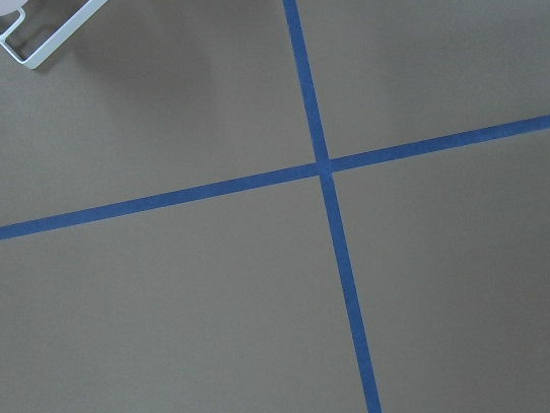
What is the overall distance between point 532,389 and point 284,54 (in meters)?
0.309

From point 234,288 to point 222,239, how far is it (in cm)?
3.8

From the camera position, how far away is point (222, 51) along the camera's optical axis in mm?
359

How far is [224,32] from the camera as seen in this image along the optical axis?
359mm

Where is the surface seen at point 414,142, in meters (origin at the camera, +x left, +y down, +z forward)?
(-0.104, -0.048, 0.353)

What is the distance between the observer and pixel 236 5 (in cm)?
35.9

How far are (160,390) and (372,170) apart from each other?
22.8cm

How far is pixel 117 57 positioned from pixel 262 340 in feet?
0.790

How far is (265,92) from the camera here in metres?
0.357

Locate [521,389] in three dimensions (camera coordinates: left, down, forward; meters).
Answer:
(-0.181, 0.134, 0.346)

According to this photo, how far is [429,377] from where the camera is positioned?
348mm

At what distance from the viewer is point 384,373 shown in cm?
34.9

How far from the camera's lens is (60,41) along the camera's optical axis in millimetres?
360

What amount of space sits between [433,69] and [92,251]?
0.291 meters

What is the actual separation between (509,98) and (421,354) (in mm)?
202

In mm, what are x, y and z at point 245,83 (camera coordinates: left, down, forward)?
(23, -93, 357)

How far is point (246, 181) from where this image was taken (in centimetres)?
35.5

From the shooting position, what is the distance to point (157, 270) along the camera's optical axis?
1.166 feet
